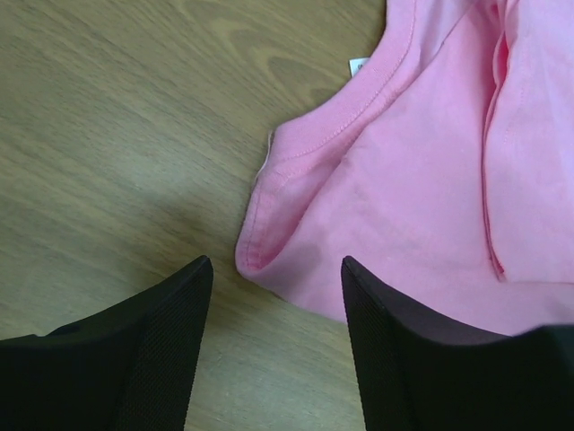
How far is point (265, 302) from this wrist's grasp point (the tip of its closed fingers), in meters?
0.032

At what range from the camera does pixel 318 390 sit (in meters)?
0.181

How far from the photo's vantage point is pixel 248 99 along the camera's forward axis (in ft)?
0.552

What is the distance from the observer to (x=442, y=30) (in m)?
0.196

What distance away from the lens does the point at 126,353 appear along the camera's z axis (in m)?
0.072

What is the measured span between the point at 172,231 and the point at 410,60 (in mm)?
153

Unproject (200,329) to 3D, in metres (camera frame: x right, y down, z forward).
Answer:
(-0.032, 0.040, 0.127)

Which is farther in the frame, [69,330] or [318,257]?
[318,257]

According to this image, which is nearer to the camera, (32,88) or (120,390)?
(120,390)

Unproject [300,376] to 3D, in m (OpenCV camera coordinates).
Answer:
(0.006, 0.080, 0.178)

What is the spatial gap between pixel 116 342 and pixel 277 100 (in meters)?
0.136

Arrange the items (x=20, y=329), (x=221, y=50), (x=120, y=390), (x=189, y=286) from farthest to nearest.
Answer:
(x=221, y=50), (x=20, y=329), (x=189, y=286), (x=120, y=390)

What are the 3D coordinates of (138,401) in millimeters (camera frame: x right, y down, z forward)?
(-34, 41, 78)

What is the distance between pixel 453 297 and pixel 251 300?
4.59 inches

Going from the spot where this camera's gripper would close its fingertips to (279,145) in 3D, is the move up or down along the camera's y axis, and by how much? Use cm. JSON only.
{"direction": "up", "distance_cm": 5.5}

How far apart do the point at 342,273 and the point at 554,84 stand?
201 millimetres

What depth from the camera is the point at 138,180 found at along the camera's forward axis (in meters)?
0.154

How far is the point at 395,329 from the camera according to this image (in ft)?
0.245

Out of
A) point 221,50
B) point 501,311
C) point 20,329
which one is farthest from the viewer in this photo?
point 501,311

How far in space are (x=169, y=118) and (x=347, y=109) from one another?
0.088m

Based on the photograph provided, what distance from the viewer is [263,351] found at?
0.172 metres

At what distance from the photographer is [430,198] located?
7.66 inches

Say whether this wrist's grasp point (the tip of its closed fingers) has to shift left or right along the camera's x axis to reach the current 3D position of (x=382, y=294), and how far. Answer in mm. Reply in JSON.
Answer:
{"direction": "right", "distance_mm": 32}

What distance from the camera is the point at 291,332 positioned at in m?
0.176

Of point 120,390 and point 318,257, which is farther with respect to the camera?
point 318,257

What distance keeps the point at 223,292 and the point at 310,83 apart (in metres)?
0.112

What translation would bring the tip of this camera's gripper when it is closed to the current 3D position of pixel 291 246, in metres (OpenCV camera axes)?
(0.008, -0.006, 0.014)
